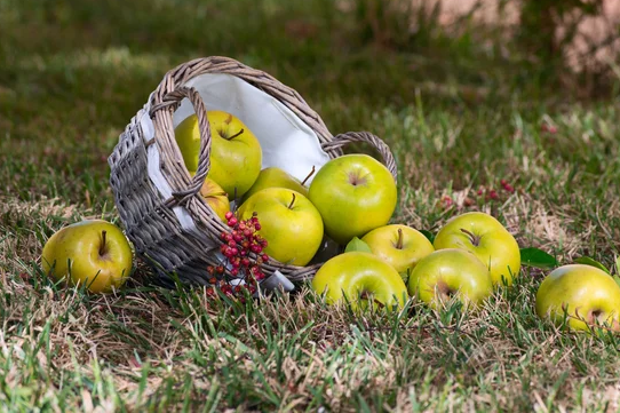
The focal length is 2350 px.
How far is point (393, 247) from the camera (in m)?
2.019
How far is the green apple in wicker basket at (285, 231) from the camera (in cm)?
198.5
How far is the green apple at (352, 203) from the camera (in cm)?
202.2
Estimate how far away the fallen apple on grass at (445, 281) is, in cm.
196.2
